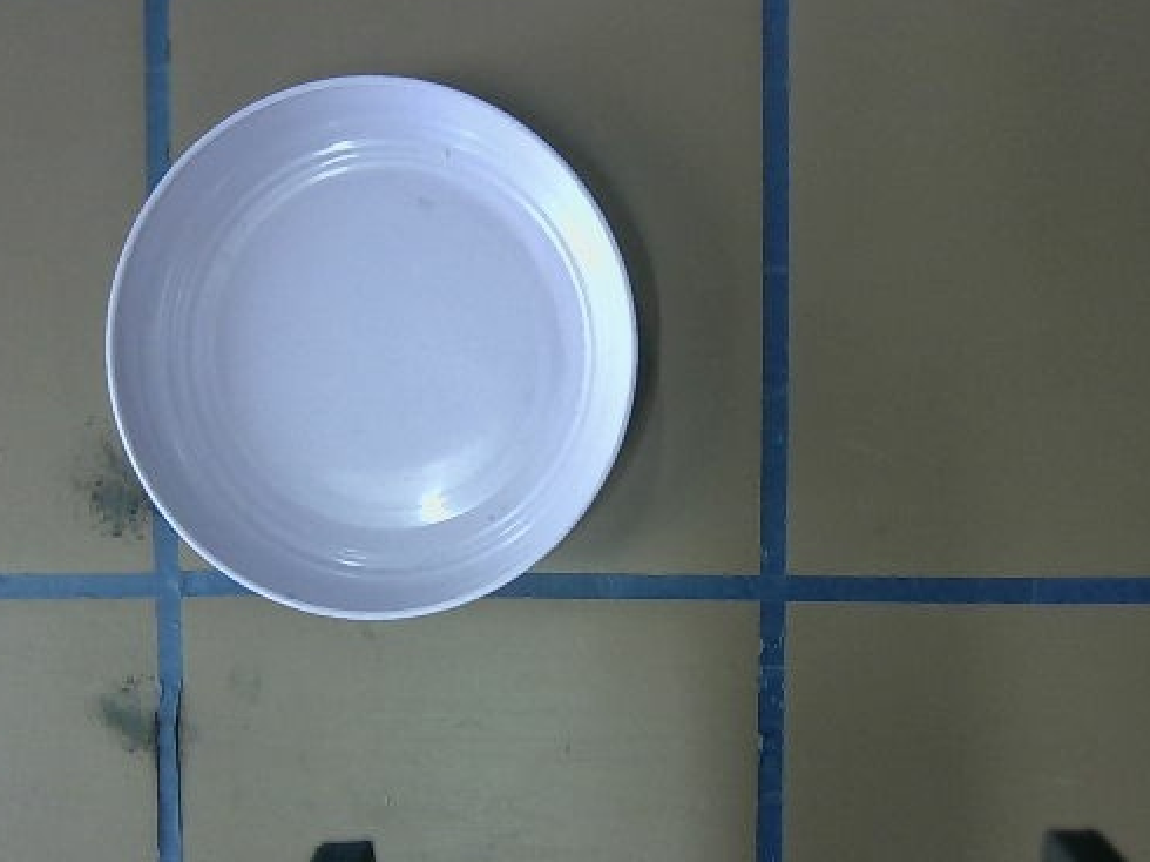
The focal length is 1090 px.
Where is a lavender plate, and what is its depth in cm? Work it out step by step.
Location: (371, 341)
Edge pixels: (371, 76), (371, 618)
Size in the image = 618 - 76 = 542 px
Actual size ≈ 19.9 cm
Depth = focal length · actual size / size in the image = 1090 · 19.9 / 542 = 40.0 cm
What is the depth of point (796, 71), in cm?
40.9
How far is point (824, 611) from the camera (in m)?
0.417
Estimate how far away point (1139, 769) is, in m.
0.411
